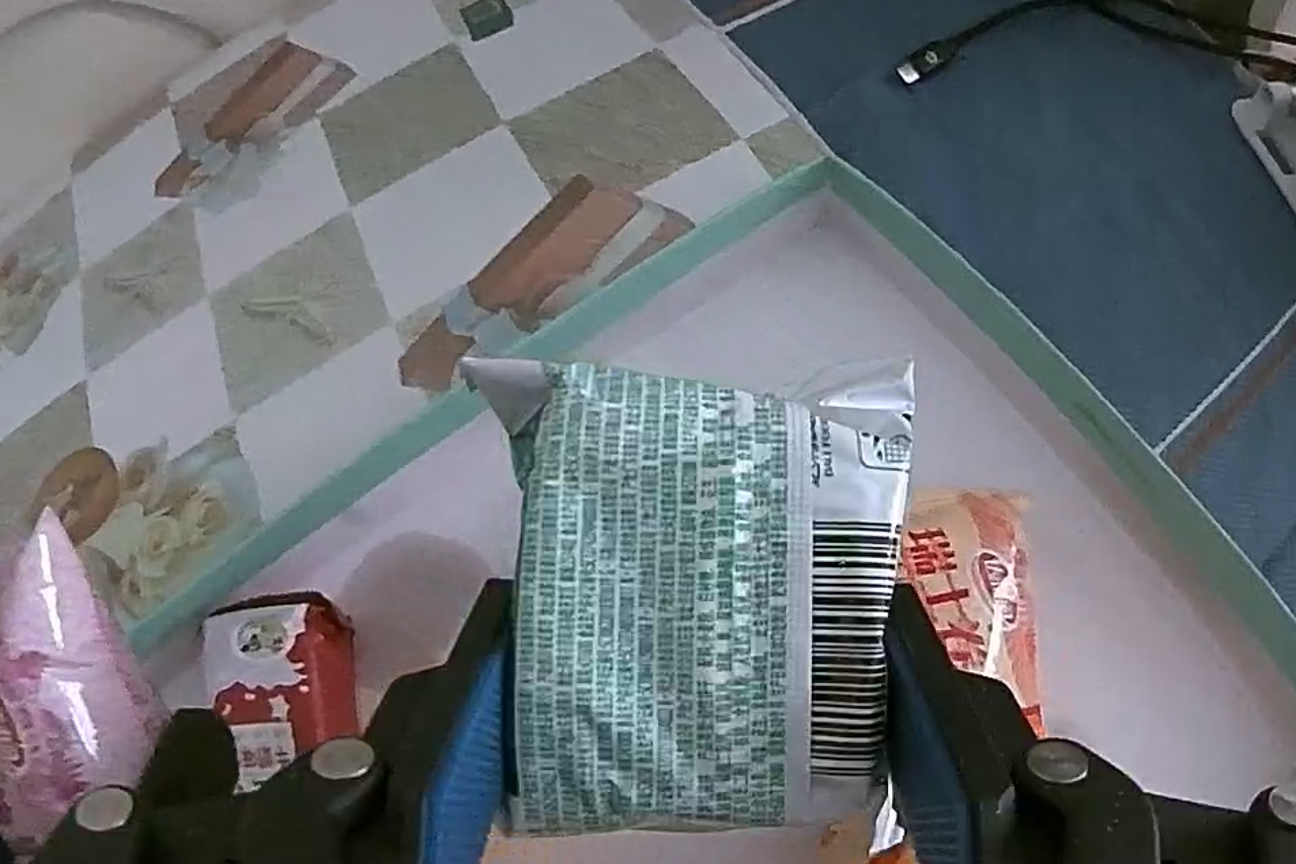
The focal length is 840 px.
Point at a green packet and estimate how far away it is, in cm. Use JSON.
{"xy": [709, 553], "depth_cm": 10.6}
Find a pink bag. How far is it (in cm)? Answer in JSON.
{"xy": [44, 689], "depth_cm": 10.0}
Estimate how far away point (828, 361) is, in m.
0.240
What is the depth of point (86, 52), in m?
0.312
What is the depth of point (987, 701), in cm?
8.6
